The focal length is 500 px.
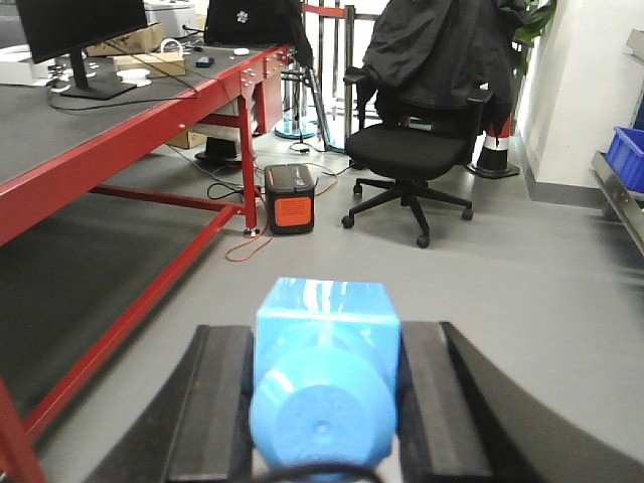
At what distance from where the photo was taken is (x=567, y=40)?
2.299 metres

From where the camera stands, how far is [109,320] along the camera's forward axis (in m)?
1.801

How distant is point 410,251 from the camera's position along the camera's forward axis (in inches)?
86.15

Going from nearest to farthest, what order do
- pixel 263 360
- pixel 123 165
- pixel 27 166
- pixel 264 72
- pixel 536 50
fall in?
pixel 263 360 → pixel 27 166 → pixel 123 165 → pixel 264 72 → pixel 536 50

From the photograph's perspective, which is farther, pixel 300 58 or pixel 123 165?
pixel 300 58

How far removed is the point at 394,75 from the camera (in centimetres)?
226.5

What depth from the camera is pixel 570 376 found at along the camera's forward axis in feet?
5.154

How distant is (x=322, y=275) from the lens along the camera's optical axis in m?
2.030

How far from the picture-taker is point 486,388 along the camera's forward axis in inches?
3.31

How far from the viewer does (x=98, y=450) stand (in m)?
1.355

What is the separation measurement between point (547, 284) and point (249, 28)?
168.0 cm

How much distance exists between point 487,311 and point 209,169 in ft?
5.818

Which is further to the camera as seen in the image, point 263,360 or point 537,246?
point 537,246

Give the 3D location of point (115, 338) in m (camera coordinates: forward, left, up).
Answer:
(1.541, 0.623, -0.349)

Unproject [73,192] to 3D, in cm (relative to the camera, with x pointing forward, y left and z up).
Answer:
(114.8, 55.8, 7.4)

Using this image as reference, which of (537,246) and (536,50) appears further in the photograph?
(536,50)

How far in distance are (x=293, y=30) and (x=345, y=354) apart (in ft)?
7.768

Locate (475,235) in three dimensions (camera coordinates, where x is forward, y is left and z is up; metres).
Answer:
(2.290, -0.718, -0.051)

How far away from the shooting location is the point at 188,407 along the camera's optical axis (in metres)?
0.084

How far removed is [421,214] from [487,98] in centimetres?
56.3

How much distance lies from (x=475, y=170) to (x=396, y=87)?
864 mm

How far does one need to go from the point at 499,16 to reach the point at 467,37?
153 millimetres

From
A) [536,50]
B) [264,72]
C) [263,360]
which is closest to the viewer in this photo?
[263,360]
